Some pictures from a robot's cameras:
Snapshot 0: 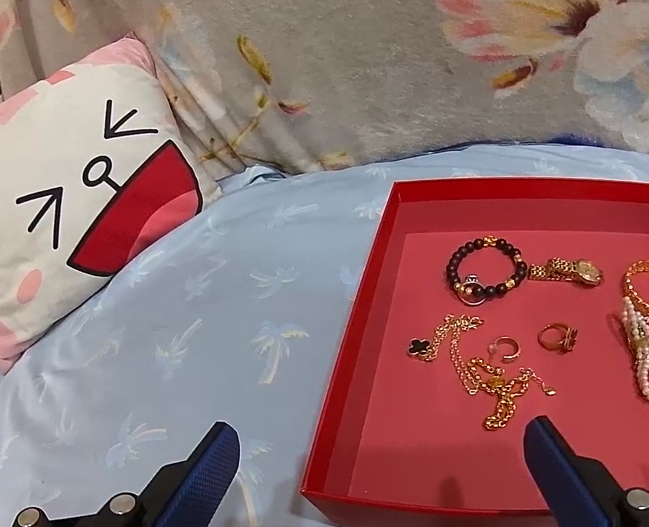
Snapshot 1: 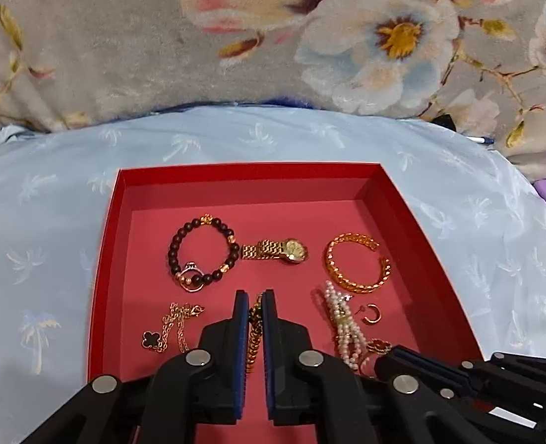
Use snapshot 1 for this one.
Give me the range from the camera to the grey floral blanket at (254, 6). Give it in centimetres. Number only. 26.9
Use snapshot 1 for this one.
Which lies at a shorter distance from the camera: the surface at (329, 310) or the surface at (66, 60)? surface at (329, 310)
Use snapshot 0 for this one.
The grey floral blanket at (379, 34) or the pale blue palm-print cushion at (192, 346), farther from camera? grey floral blanket
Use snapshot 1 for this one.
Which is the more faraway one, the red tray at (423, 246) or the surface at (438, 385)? red tray at (423, 246)
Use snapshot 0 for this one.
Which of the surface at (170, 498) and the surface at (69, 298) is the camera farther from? surface at (69, 298)
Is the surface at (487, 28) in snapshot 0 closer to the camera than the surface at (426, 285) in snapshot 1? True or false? False.
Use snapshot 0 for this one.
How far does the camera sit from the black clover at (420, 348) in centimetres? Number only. 21.3
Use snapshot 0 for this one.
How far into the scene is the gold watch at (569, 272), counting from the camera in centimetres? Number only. 22.1
